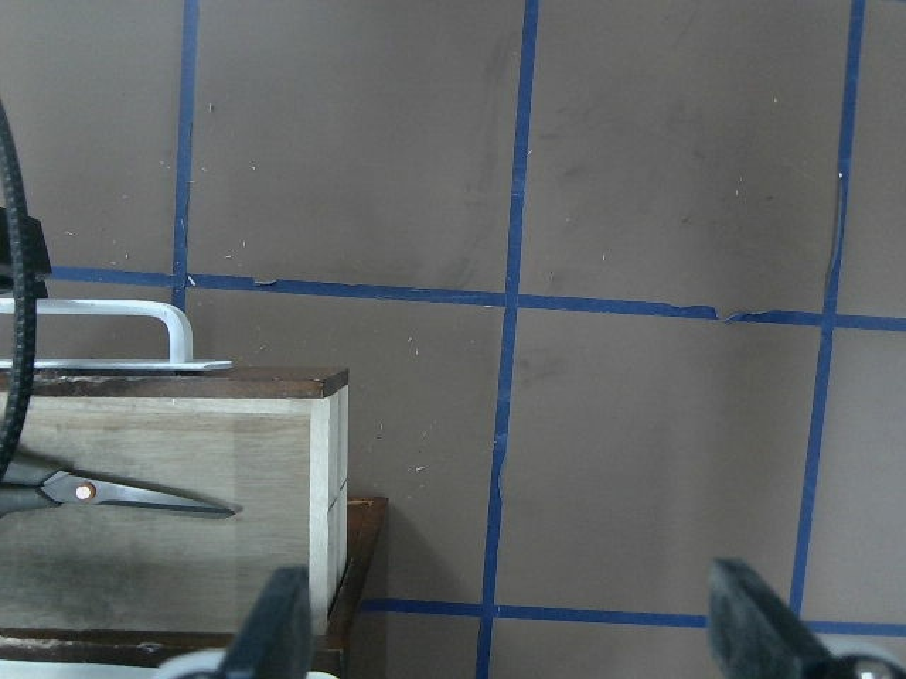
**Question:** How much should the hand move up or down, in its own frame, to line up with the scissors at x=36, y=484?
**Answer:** 24 millimeters down.

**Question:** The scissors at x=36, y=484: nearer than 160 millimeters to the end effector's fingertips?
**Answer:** Nope.

